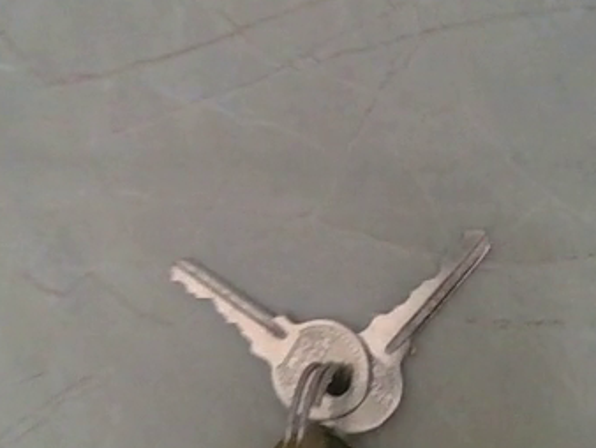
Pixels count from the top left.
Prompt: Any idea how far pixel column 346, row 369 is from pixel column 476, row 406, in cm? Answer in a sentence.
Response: The estimated distance from pixel column 476, row 406 to pixel column 346, row 369 is 2.1cm.

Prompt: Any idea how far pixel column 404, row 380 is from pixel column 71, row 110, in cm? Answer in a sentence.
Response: The estimated distance from pixel column 71, row 110 to pixel column 404, row 380 is 7.8cm.

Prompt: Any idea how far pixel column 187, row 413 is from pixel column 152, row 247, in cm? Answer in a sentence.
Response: The estimated distance from pixel column 152, row 247 to pixel column 187, row 413 is 3.0cm.

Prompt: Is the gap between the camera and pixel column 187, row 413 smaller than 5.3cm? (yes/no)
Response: no

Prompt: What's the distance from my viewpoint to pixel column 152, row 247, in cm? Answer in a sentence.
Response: Measured from the camera, pixel column 152, row 247 is 12.3cm away.

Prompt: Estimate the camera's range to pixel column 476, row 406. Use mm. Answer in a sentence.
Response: From where the picture was taken, pixel column 476, row 406 is about 109mm away.

